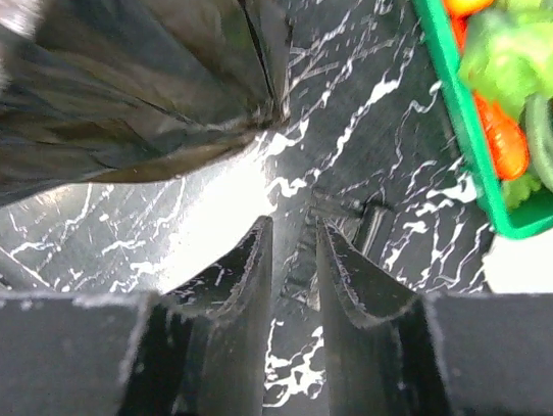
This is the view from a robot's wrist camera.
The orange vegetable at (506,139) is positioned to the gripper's right.
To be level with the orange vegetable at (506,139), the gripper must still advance 154 mm.
